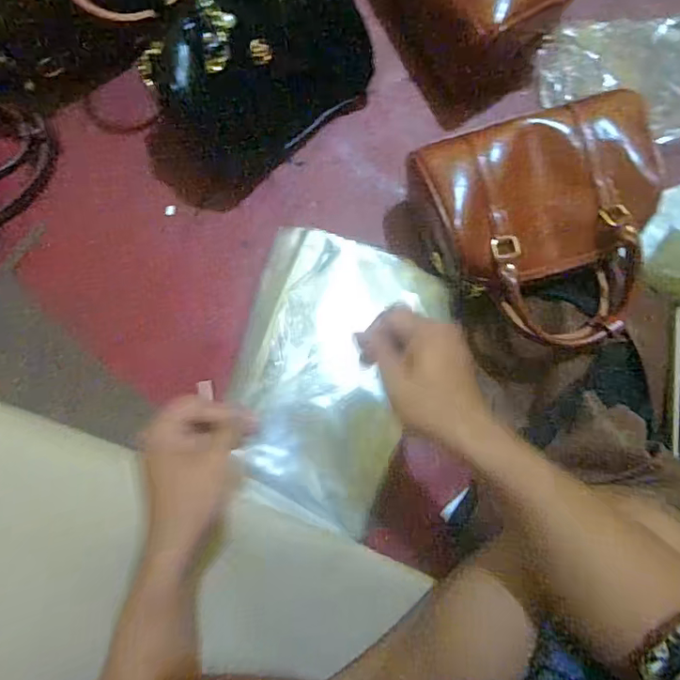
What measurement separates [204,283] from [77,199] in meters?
0.18

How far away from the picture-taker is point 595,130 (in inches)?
19.76

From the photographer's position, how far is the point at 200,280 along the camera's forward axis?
0.65 metres

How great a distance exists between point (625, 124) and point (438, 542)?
1.510 ft

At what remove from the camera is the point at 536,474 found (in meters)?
0.37

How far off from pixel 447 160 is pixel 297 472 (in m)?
0.35

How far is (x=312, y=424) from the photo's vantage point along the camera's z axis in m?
0.57

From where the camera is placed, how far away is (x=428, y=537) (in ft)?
1.90

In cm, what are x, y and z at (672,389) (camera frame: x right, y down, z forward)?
(33.9, 5.0, 54.1)

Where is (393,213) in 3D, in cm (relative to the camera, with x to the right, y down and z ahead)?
(6.0, -14.4, 60.5)

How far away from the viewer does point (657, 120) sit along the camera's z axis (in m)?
0.62

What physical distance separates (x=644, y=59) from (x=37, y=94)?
71.8 centimetres

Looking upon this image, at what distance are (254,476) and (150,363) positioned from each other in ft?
0.70

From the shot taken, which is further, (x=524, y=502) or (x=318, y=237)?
(x=318, y=237)

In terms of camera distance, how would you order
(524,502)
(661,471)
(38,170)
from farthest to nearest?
(38,170) → (661,471) → (524,502)

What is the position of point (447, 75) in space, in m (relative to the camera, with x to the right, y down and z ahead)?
(0.131, -0.322, 0.647)

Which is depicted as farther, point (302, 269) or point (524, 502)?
point (302, 269)

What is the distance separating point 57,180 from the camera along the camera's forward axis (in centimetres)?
63.4

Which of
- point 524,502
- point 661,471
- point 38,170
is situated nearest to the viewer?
point 524,502

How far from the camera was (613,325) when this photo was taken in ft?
1.65

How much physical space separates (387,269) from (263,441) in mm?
230

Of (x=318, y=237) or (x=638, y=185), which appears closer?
(x=638, y=185)

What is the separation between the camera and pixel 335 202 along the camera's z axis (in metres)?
0.65
